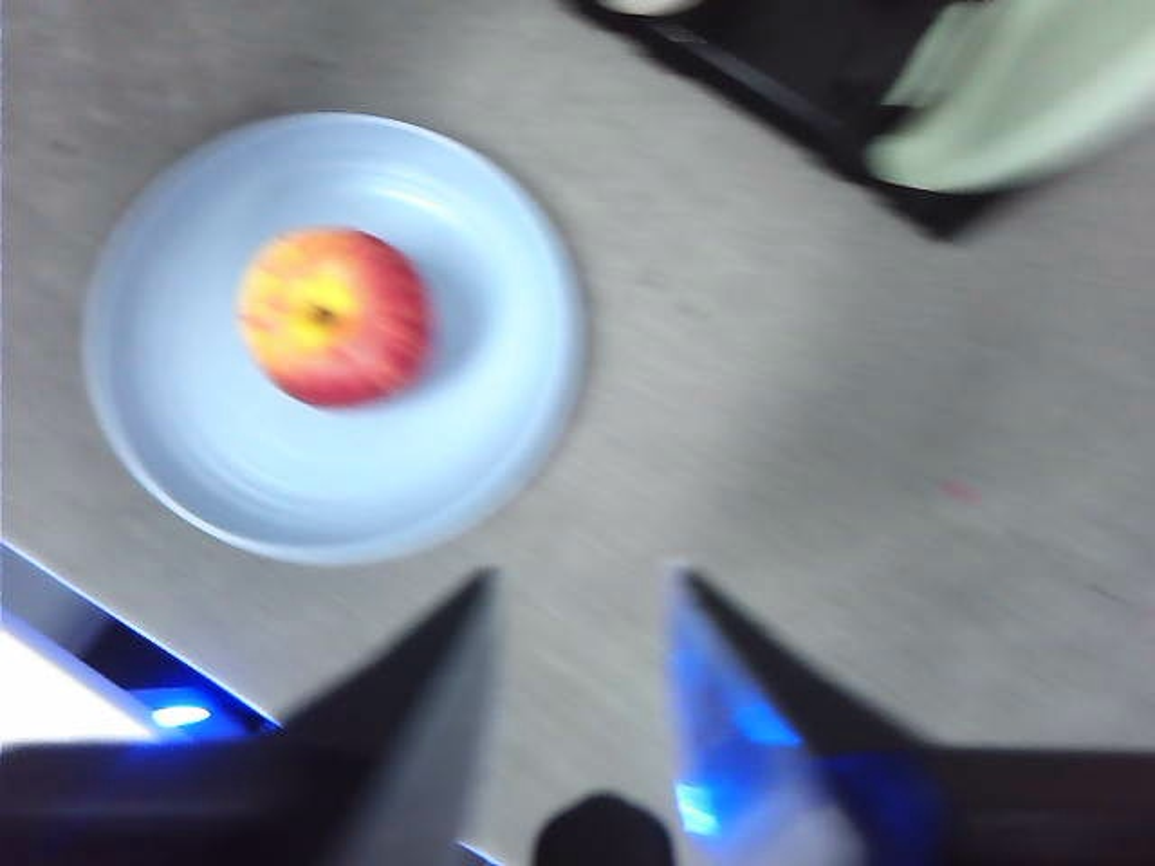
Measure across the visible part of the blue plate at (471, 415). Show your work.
True span ≈ 20.7 cm
Edge pixels: (332, 114), (332, 561)
Span in pixels = 561 − 114 = 447 px
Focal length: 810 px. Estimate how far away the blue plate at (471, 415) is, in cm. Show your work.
Distance = focal length × true span ÷ span in pixels = 810 × 20.7 ÷ 447 = 37.5 cm
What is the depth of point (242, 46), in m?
0.392
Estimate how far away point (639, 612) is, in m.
0.371
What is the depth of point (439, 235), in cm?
39.0
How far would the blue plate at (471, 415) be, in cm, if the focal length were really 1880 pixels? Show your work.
Distance = focal length × true span ÷ span in pixels = 1880 × 20.7 ÷ 447 = 87.1 cm
